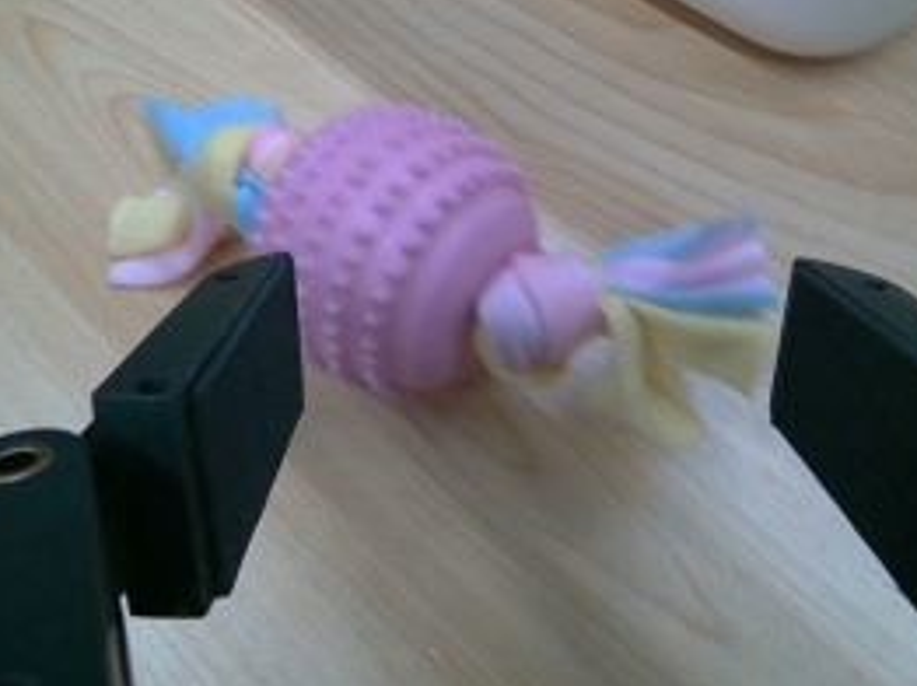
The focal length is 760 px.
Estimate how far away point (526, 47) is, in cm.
21.9
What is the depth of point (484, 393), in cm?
17.1
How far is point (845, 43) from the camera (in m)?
0.198
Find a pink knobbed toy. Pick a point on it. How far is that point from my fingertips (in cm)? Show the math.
Where the fingertips would meet: at (534, 324), depth ≈ 11.2 cm
Pink knobbed toy: at (386, 197), depth ≈ 12.9 cm
Ahead = object depth − fingertip depth = 12.9 − 11.2 = 1.7 cm
Right of the fingertips ≈ -2.4 cm
Down from the fingertips ≈ -2.0 cm
Total distance = √(ahead² + right² + down²) = √(1.7² + (-2.4)² + (-2.0)²) = 3.6 cm
